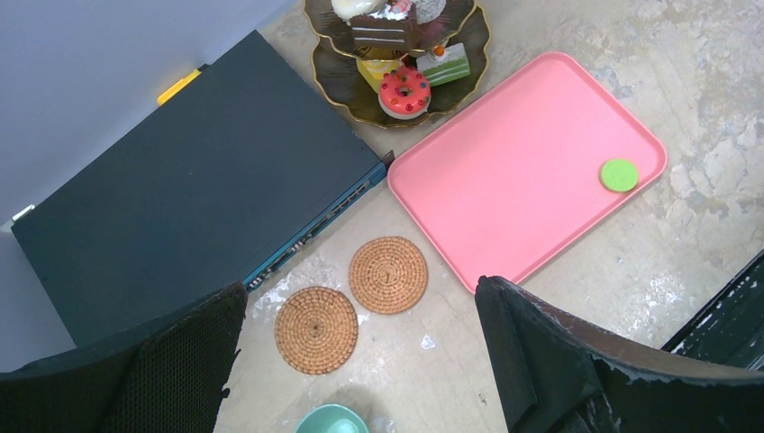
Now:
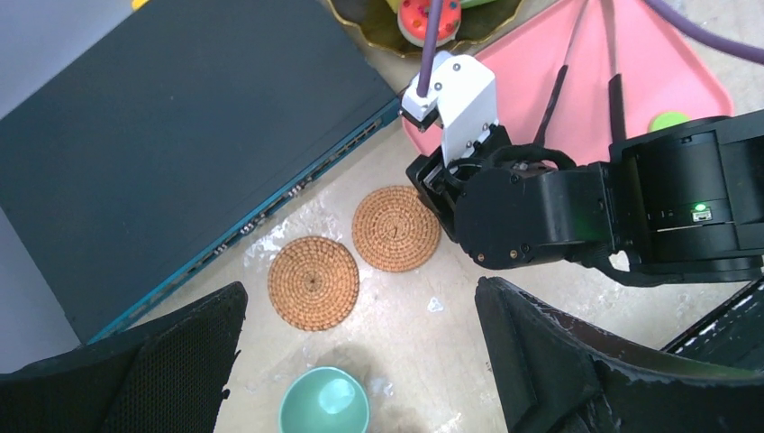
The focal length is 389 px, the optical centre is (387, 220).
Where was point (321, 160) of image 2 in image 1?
[319, 217]
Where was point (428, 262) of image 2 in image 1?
[418, 303]
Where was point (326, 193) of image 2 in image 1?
[325, 247]
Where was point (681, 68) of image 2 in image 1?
[619, 122]
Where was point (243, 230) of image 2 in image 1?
[252, 284]
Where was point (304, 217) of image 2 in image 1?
[306, 270]
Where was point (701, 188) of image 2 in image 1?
moved
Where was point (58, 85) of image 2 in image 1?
[93, 169]
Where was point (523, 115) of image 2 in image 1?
[491, 169]
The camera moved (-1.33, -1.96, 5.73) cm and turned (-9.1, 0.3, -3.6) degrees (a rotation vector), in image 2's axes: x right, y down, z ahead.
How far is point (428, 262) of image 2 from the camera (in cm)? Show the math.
Match in image 1: (418, 303)
Lens distortion: small
Corrected for the turn = (418, 303) rotated by (9.1, -0.3, 3.6) degrees = (412, 242)
Disparity in y = 242 - 262 = -20 px
Pixels from centre = 242 - 220 = 22 px
Depth = (focal length * move down - pixels from centre * move ahead) / disparity = (389 * (-1.96) - 22 * 5.73) / (-20) = (-762.44 - 126.06) / (-20) = -888.5 / (-20) = 44.4 cm
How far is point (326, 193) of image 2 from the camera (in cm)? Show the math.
Match in image 1: (325, 247)
Lens distortion: small
Corrected for the turn = (325, 247) rotated by (9.1, -0.3, 3.6) degrees = (323, 181)
Disparity in y = 181 - 193 = -12 px
Pixels from centre = 181 - 220 = -39 px
Depth = (focal length * move down - pixels from centre * move ahead) / disparity = (389 * (-1.96) - (-39) * 5.73) / (-12) = (-762.44 - (-223.47)) / (-12) = -538.97 / (-12) = 44.9 cm
